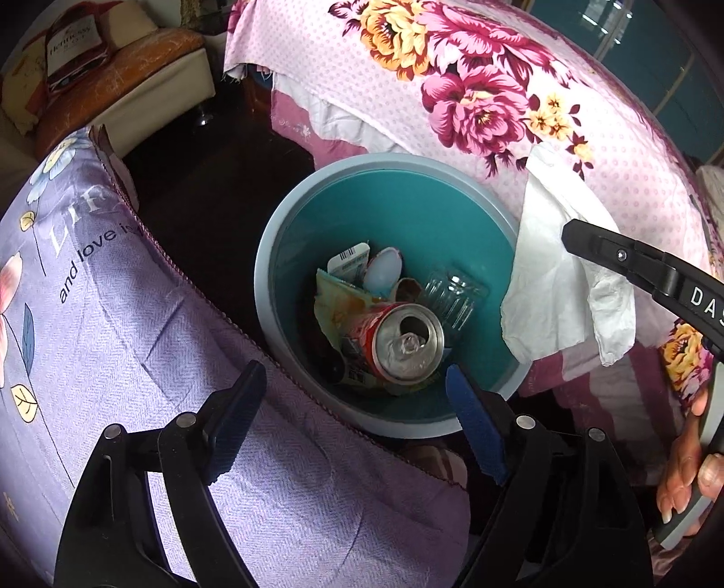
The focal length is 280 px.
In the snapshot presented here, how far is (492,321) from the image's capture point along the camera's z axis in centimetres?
25.3

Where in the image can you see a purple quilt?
(91, 317)

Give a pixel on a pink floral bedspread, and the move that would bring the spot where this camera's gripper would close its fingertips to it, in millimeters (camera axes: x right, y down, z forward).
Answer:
(475, 91), offset (128, -248, 83)

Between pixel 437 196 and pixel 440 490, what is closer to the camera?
pixel 440 490

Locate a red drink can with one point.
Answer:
(398, 348)

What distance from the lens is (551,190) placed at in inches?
4.24

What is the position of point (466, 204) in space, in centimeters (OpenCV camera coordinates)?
(11.1, -8.9, 24.9)

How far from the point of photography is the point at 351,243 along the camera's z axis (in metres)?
0.32

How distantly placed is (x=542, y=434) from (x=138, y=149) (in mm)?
1288

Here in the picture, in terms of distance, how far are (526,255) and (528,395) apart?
0.44 meters

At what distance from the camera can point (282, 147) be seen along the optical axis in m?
0.81

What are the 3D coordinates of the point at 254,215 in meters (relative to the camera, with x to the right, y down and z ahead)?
(-0.284, -0.224, 0.738)

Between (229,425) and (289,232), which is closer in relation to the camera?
(229,425)

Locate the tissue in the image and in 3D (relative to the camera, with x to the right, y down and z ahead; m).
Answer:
(557,281), at (0.105, -0.007, 0.116)

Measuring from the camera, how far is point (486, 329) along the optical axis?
260 millimetres

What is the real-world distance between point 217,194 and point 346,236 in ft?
2.15

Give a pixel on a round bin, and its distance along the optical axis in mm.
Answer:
(290, 244), 222 mm

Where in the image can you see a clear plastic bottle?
[453, 294]

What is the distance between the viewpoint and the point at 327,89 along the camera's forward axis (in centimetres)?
33.4

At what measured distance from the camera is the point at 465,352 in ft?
0.90

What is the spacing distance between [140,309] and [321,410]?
0.12 m

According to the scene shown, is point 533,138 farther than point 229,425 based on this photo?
Yes

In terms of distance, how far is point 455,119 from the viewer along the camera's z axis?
255 mm
